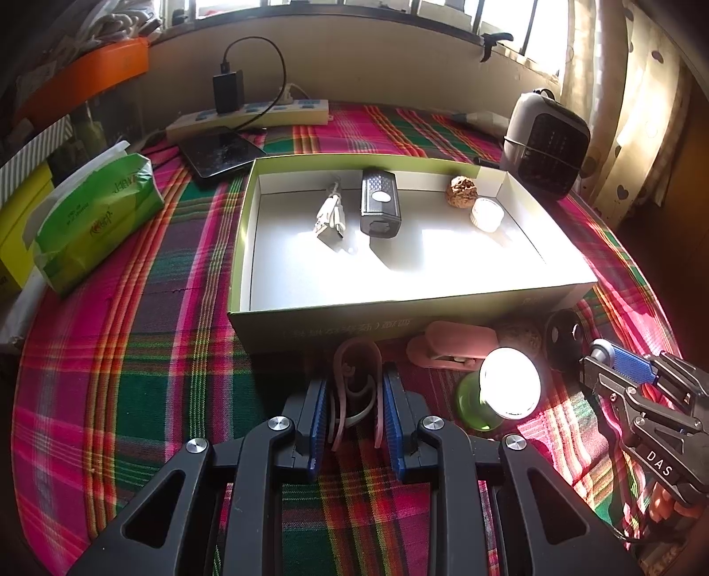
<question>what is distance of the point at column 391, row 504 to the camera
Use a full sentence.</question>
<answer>The point at column 391, row 504 is at a depth of 9.5cm.</answer>
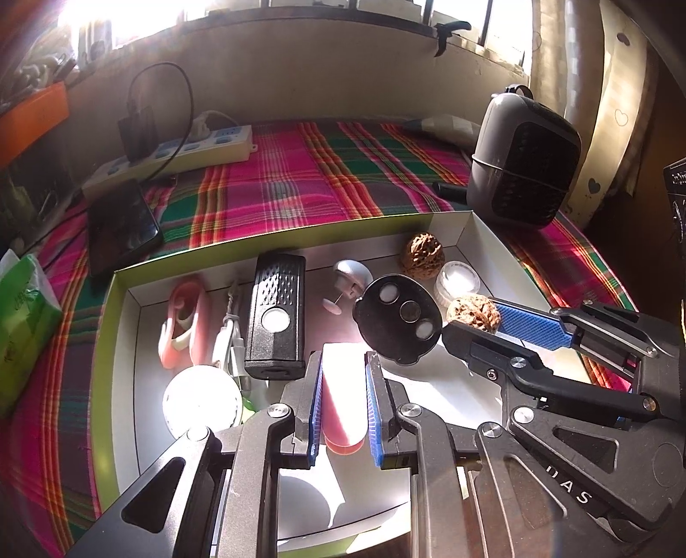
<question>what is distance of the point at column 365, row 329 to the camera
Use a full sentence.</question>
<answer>The point at column 365, row 329 is at a depth of 13.1cm.</answer>
